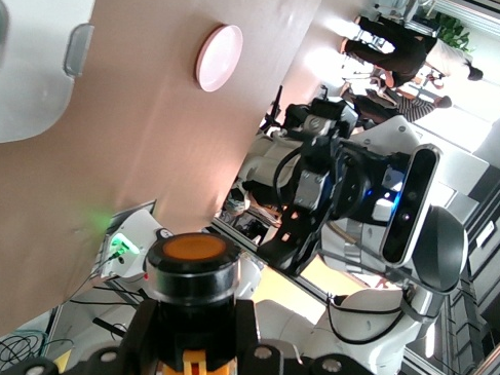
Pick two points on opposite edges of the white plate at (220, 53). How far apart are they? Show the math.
True size: about 18.3 cm
Edges: (203, 88), (234, 26)
Size in the image = sqrt((234 - 203)^2 + (88 - 26)^2) = 69 px
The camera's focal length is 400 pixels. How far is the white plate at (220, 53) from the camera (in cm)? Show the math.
Distance from the camera = focal length * true size / size in the image = 400 * 18.3 / 69 = 106.1 cm
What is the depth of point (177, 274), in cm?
13.8
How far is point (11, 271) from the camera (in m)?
0.827
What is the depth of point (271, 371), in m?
0.109
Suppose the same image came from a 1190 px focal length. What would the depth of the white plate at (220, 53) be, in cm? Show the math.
Distance from the camera = focal length * true size / size in the image = 1190 * 18.3 / 69 = 315.6 cm
